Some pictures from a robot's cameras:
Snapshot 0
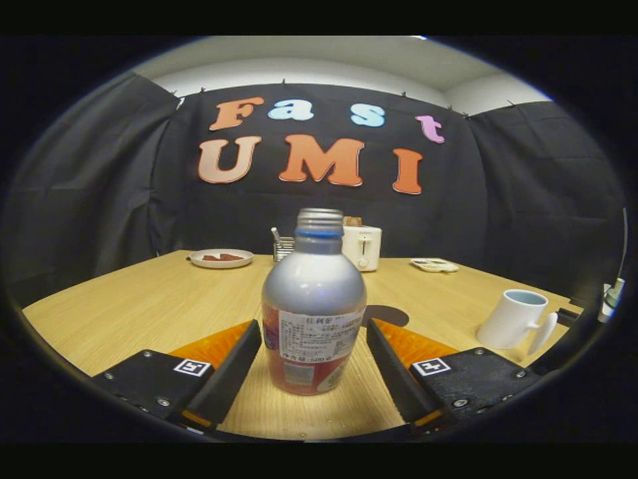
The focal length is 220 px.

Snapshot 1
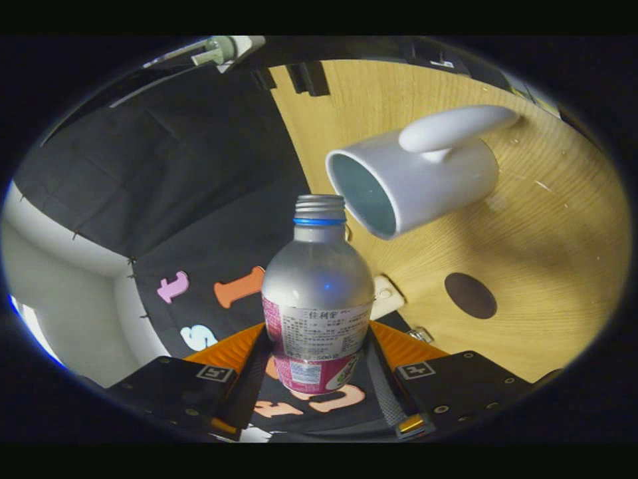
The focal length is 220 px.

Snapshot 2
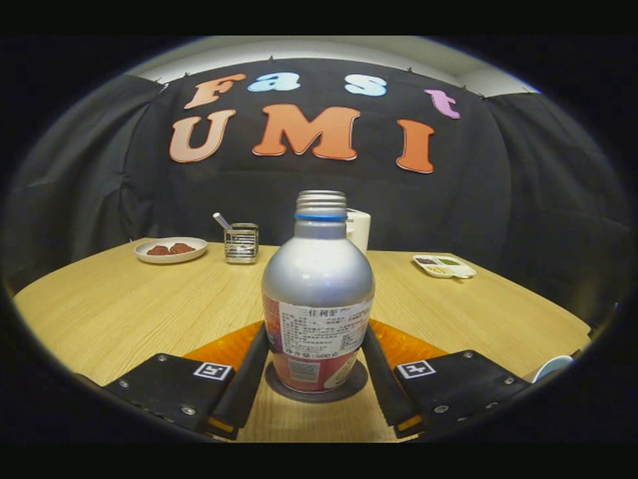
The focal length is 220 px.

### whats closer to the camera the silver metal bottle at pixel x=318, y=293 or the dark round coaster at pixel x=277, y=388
the silver metal bottle

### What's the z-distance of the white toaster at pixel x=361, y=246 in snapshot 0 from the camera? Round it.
around 26 inches

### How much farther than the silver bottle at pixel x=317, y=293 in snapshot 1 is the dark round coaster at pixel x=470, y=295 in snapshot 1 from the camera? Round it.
around 5 inches

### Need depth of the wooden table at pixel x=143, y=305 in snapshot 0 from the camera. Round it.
around 11 inches

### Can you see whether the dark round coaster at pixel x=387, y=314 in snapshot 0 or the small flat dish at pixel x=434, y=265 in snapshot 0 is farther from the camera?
the small flat dish

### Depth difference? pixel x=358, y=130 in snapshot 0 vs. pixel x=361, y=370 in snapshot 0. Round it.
around 29 inches

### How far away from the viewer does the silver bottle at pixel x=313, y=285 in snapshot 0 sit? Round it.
around 5 inches

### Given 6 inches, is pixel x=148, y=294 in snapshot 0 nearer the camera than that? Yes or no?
no

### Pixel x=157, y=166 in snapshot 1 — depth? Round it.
around 23 inches

